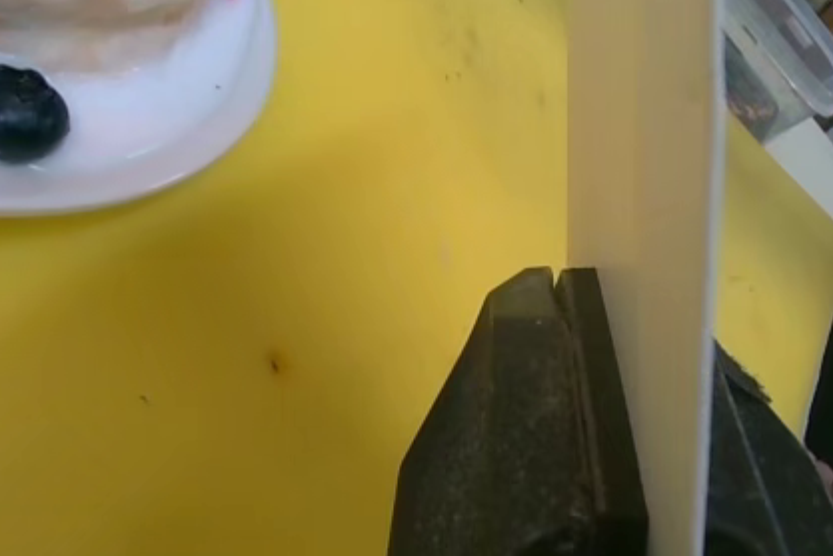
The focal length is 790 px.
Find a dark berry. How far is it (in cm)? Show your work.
Location: (10, 113)
Opposite edges: (11, 69), (11, 163)
Size in pixels = 163 - 69 = 94 px
True size: about 1.3 cm
Distance from the camera = focal length * true size / size in pixels = 790 * 1.3 / 94 = 10.9 cm
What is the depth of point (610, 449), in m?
0.062
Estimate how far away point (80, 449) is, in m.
0.105
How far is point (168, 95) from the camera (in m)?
0.133
